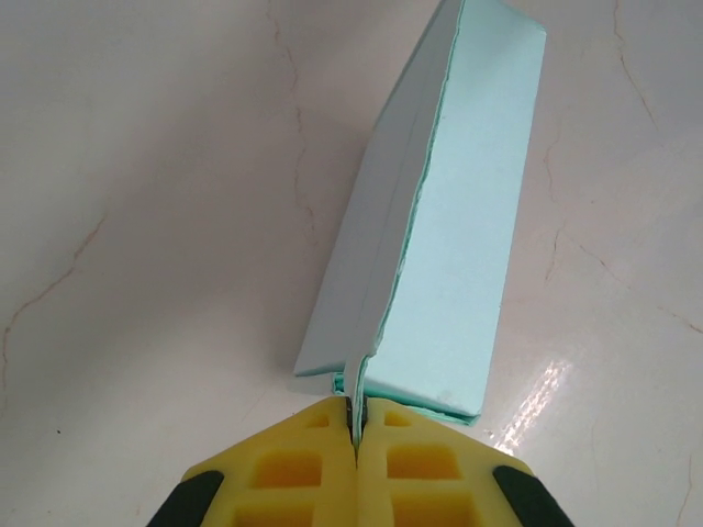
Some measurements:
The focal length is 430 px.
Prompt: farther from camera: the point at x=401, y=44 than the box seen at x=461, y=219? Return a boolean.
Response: true

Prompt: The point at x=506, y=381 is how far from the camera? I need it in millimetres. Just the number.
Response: 243

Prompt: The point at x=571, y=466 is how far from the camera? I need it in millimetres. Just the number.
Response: 238

